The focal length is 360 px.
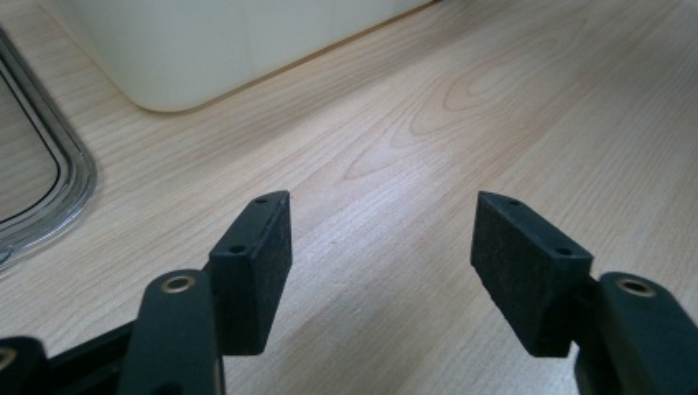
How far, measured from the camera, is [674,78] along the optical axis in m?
0.23

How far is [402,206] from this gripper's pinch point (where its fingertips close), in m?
0.04

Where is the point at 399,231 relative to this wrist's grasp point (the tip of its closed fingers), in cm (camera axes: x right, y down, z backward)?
(1.1, 0.6, -3.1)

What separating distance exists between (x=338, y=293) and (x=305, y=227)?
0.100 ft

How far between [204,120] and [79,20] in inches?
2.40

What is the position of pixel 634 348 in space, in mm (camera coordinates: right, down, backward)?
(40, 21, -50)

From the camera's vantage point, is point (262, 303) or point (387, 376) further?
point (387, 376)

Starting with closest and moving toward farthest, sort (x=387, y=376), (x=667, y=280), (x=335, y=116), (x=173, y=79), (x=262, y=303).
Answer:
(x=262, y=303) → (x=387, y=376) → (x=667, y=280) → (x=173, y=79) → (x=335, y=116)

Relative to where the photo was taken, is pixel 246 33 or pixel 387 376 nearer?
pixel 387 376

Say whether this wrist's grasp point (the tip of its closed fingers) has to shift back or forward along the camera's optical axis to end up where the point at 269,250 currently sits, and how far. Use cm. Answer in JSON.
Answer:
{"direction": "back", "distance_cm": 3.5}

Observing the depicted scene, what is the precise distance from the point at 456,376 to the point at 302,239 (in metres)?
0.07

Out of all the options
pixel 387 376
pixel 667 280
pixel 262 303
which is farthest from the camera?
pixel 667 280

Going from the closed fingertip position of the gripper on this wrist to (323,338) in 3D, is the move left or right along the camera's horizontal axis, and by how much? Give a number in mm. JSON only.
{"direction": "left", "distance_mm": 18}

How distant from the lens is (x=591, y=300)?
6.6cm

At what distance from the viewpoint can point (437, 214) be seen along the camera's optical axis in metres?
0.15

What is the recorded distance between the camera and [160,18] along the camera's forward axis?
0.14 m

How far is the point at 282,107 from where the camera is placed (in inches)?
7.37

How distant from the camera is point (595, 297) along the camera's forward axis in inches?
2.58

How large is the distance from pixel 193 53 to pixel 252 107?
3.8 centimetres

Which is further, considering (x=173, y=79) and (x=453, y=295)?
(x=173, y=79)

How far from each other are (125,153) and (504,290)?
163 millimetres

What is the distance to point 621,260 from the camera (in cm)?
14.2

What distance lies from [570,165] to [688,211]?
0.171ft

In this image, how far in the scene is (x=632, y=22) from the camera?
277mm

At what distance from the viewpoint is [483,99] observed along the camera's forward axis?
20.2cm

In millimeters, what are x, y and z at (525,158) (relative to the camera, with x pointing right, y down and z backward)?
(87, -19, -175)

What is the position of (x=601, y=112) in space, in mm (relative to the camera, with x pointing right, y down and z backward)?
(144, -49, -202)
